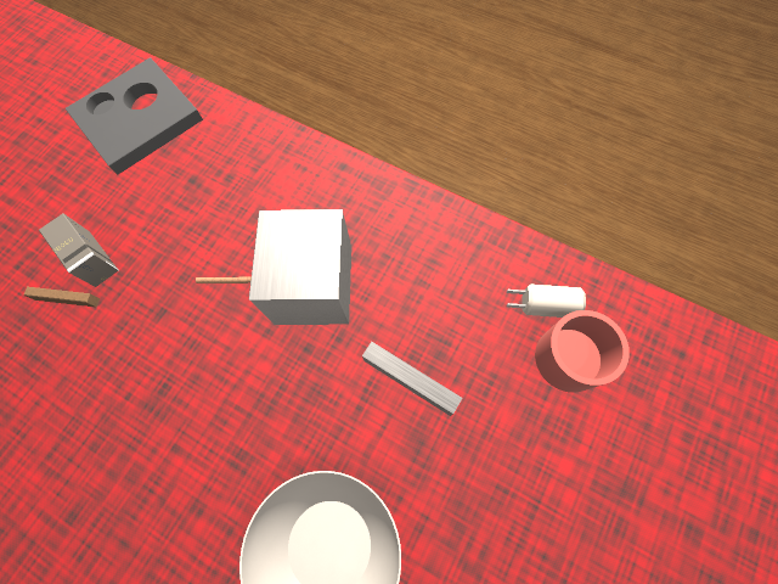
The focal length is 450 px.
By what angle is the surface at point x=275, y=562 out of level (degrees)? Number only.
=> 54
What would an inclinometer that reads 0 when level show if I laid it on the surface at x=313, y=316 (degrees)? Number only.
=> 90
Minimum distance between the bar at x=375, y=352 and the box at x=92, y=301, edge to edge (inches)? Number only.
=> 10
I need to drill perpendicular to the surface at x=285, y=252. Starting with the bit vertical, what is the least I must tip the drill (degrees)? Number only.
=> 0
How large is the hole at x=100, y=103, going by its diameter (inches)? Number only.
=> 1
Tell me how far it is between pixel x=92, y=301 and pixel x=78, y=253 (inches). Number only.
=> 2
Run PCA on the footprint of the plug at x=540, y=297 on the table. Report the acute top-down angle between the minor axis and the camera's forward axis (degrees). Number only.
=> 5
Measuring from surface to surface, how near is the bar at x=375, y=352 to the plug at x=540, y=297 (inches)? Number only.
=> 3
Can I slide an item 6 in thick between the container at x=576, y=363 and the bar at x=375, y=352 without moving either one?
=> No.
